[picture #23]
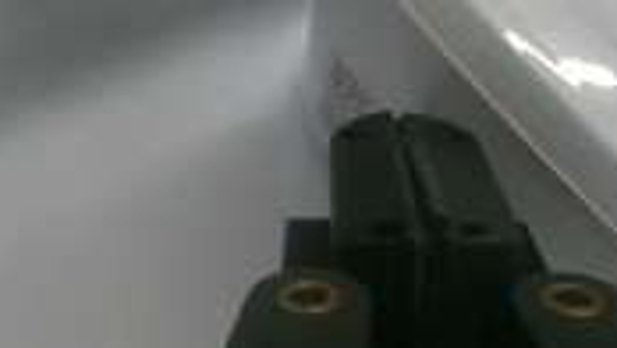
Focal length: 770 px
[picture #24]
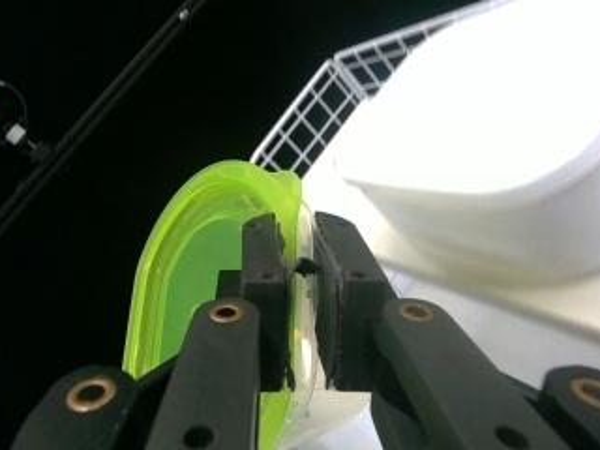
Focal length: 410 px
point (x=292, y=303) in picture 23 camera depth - 8 centimeters
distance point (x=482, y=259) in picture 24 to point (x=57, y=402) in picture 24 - 18 centimeters
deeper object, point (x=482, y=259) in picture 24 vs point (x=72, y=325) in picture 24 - Point (x=72, y=325) in picture 24
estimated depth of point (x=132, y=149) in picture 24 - 107 centimeters
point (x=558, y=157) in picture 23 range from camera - 9 centimeters
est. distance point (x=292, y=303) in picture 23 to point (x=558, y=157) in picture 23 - 4 centimeters
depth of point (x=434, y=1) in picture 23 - 9 centimeters
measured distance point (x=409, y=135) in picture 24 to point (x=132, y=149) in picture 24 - 103 centimeters
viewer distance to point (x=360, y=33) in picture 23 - 11 centimeters
